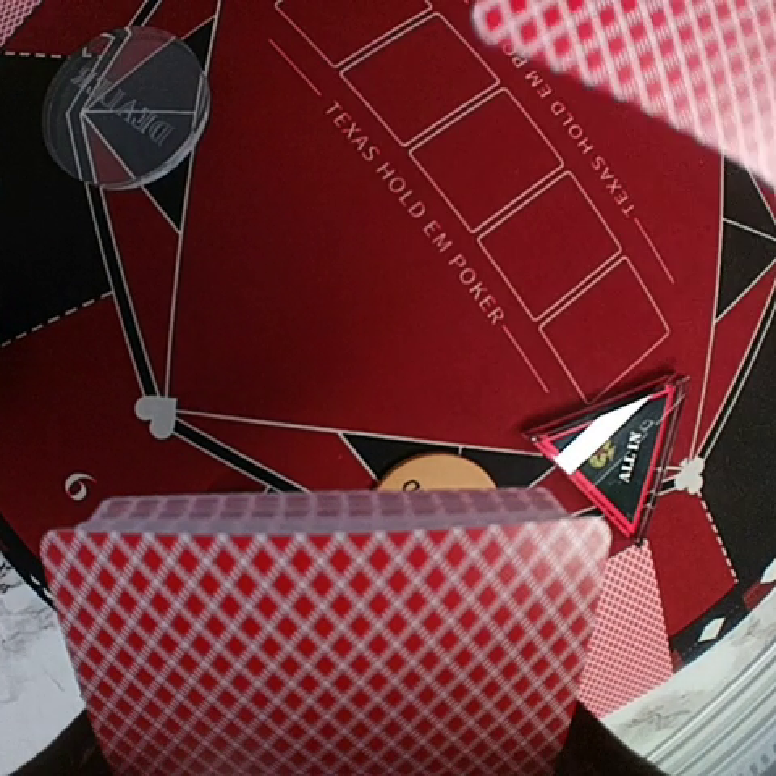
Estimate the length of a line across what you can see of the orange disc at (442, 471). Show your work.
Real span ≈ 3.4 cm
Endpoints: (388, 473), (483, 471)
Span in pixels = √((483 − 388)² + (473 − 471)²) = 95 px
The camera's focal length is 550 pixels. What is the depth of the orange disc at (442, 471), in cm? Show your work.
Distance from the camera = focal length × real span ÷ span in pixels = 550 × 3.4 ÷ 95 = 19.7 cm
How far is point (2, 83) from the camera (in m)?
0.16
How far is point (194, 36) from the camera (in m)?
0.16
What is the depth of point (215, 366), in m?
0.18
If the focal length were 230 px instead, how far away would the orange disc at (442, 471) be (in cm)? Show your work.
Distance from the camera = focal length × real span ÷ span in pixels = 230 × 3.4 ÷ 95 = 8.2 cm
